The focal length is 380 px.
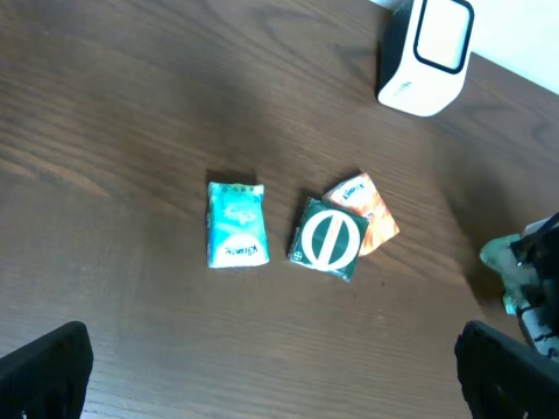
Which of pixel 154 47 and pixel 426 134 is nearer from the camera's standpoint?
pixel 154 47

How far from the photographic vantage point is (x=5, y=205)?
0.977 ft

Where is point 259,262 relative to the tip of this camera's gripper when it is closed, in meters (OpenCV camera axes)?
(-0.015, 0.013, 0.241)

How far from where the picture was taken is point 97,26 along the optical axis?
0.36 metres

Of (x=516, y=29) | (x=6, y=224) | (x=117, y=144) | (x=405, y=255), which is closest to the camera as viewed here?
(x=6, y=224)

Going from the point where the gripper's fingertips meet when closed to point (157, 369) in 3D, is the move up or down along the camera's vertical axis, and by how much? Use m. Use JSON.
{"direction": "down", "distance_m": 0.100}

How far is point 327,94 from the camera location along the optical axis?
1.447ft

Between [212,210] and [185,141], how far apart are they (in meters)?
0.08

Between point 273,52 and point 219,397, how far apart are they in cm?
35.8

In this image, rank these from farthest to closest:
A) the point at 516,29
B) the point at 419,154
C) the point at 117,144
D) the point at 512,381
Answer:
the point at 516,29 → the point at 419,154 → the point at 117,144 → the point at 512,381

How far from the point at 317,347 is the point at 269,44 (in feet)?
1.08

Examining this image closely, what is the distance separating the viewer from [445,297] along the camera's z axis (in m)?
0.44

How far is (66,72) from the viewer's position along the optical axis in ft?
1.11

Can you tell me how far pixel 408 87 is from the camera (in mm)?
437

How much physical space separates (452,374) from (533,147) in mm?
358

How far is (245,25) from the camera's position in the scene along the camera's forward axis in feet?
1.38

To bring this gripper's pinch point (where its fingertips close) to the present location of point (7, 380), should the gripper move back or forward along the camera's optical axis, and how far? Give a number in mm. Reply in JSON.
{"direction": "back", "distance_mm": 28}

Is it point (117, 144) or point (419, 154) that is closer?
point (117, 144)

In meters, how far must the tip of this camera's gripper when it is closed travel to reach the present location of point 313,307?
0.29

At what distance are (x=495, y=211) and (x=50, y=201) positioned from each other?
0.51 m

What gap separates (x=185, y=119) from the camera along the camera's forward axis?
1.217 feet

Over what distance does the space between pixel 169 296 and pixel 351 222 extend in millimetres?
179

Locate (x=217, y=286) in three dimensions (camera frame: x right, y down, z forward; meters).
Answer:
(-0.057, 0.071, 0.346)

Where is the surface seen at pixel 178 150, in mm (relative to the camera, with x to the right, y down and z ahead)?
(-97, -57, 361)

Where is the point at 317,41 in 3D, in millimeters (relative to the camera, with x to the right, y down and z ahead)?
(45, -202, 453)

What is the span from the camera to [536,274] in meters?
0.36

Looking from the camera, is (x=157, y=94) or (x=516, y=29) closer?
(x=157, y=94)
